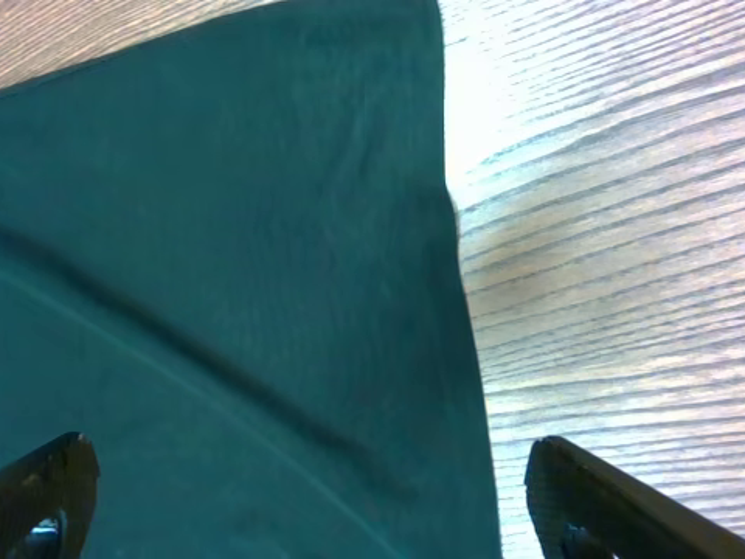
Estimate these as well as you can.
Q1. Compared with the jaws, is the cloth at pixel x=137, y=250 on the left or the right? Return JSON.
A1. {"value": "left"}

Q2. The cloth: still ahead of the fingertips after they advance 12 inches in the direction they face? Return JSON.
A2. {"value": false}

